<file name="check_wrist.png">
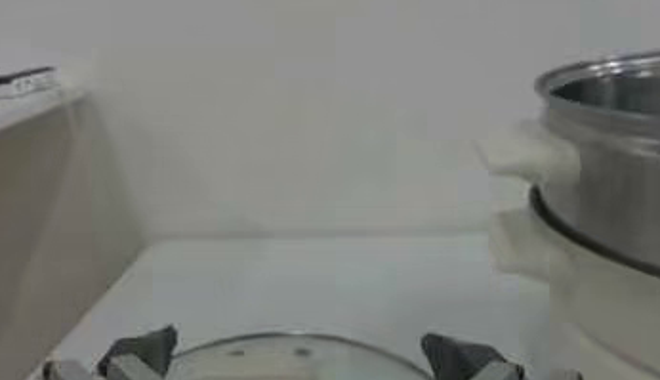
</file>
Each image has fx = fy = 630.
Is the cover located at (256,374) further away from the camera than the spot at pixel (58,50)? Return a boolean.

False

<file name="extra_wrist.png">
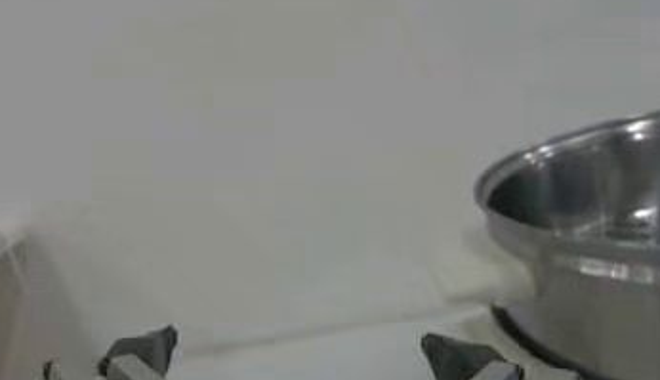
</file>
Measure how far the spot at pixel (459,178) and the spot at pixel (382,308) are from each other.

173 mm

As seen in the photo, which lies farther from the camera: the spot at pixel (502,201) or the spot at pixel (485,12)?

The spot at pixel (485,12)

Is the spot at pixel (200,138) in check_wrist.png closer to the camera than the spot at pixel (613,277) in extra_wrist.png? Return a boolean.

False

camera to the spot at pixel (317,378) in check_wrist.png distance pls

502 mm

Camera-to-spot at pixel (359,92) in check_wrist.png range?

724 mm

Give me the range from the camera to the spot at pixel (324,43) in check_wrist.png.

713 mm

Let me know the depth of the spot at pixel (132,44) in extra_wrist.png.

682 mm

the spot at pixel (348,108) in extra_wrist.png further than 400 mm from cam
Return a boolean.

True

